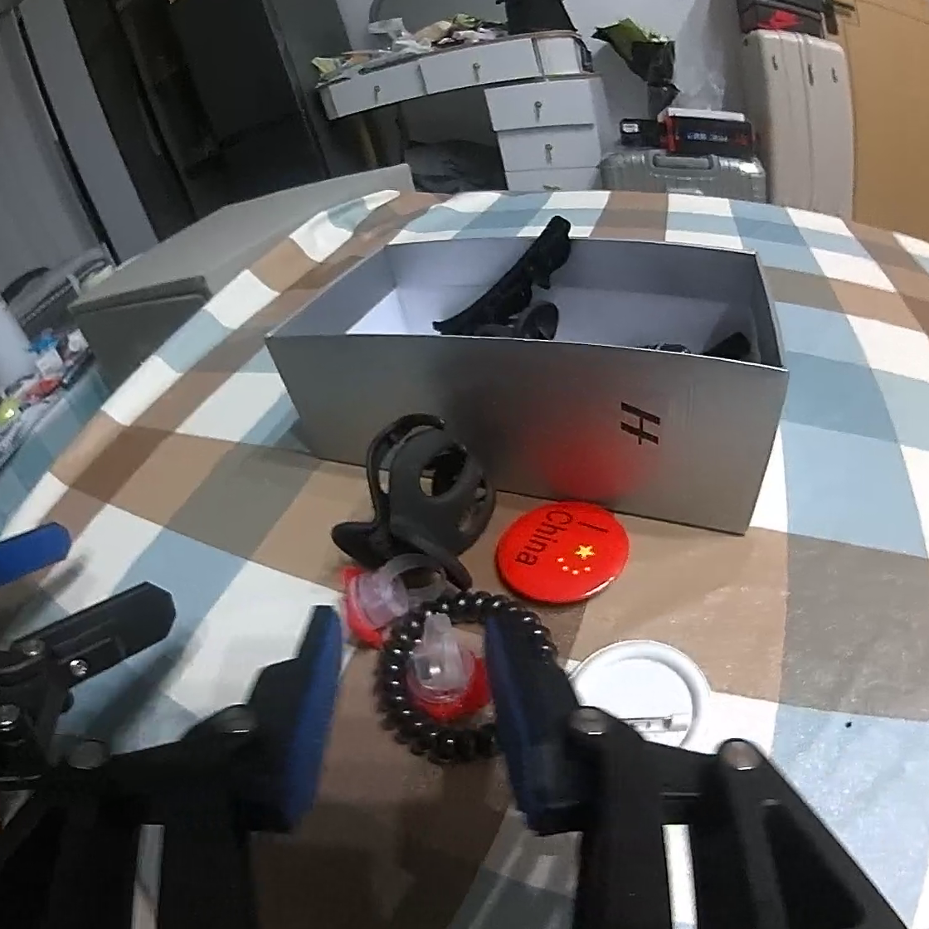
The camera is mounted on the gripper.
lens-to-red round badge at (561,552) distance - 15.4 centimetres.
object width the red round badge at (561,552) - 4.2 centimetres.
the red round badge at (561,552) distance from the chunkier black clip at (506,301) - 11.9 centimetres.
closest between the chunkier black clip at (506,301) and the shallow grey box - The shallow grey box.
